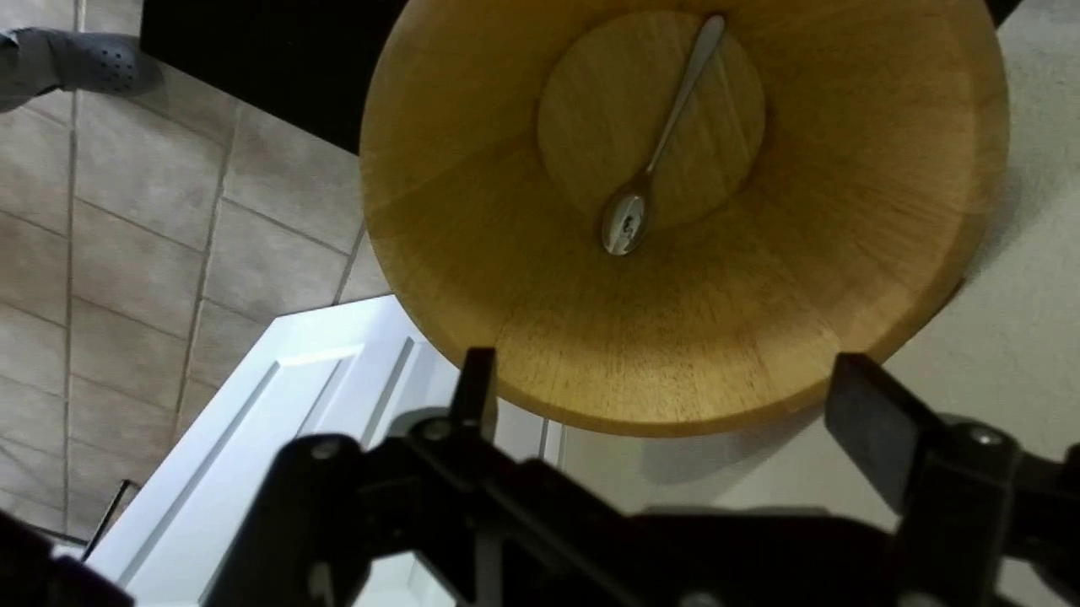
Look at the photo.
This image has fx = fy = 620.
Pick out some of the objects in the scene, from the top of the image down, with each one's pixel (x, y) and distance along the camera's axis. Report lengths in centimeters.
1. gray shoe: [35, 61], 110.6 cm
2. wooden bowl: [830, 178], 38.0 cm
3. silver spoon: [625, 217], 45.6 cm
4. white cabinet door: [352, 369], 132.7 cm

